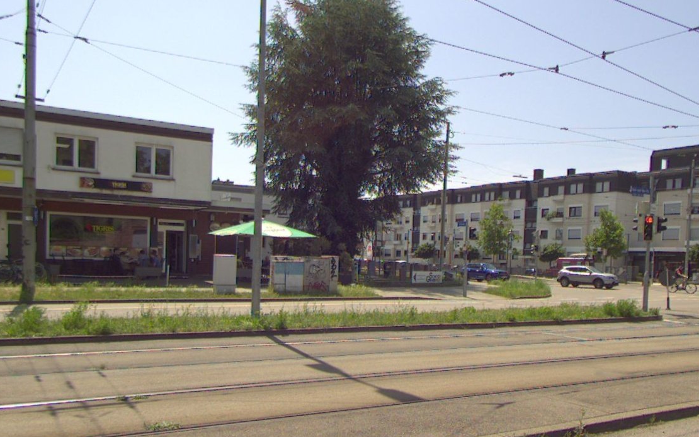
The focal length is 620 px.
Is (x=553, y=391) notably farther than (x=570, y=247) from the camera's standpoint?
No

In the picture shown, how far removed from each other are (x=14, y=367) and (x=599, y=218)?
67394 millimetres

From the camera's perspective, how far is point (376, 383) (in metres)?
7.31

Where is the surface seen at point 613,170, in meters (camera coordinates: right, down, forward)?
(31.50, -5.34, 76.15)

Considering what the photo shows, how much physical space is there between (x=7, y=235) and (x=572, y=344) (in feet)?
81.6

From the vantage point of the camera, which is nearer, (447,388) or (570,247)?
(447,388)

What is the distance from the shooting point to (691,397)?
7087mm

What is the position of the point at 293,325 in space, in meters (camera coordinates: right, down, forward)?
(-1.08, 1.99, 11.80)

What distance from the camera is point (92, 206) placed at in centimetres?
2815

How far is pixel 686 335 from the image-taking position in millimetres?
13324

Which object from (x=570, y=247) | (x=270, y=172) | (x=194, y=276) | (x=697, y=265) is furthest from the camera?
(x=570, y=247)

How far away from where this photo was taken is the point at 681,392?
7.24 m

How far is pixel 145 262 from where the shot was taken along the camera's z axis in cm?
2443

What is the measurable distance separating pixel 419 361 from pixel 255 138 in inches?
232

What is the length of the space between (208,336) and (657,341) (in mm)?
8680

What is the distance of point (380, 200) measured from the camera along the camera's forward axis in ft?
145

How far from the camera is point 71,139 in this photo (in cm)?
2606

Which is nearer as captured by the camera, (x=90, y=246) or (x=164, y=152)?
(x=90, y=246)

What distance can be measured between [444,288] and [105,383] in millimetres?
24475

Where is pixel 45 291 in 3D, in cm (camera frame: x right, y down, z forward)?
(-942, 216, 1879)

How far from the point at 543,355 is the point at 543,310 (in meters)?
6.53

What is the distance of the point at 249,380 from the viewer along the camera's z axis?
7.22m

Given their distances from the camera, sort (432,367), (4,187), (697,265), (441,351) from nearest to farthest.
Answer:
(432,367) → (441,351) → (4,187) → (697,265)
